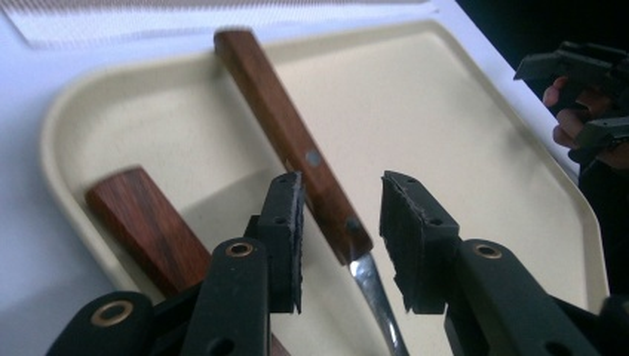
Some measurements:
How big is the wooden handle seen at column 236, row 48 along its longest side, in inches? 3.6 inches.
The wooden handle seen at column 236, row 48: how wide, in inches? 0.5 inches.
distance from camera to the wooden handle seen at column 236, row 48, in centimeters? 11.8 centimeters.
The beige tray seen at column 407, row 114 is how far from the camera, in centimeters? 22.6 centimeters.
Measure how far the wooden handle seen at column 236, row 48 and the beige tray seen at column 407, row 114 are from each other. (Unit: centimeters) 14.3 centimeters.
